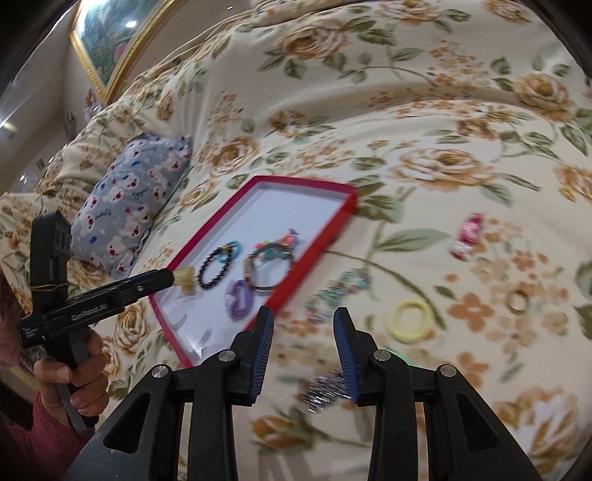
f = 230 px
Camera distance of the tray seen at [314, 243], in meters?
0.242 meters.
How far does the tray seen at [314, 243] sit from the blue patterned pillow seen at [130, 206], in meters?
0.632 meters.
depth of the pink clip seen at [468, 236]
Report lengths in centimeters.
18.1 centimeters.
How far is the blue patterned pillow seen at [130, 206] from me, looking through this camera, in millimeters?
547 millimeters.
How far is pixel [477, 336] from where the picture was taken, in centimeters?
12.8 centimeters.
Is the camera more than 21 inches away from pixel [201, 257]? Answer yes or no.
No.
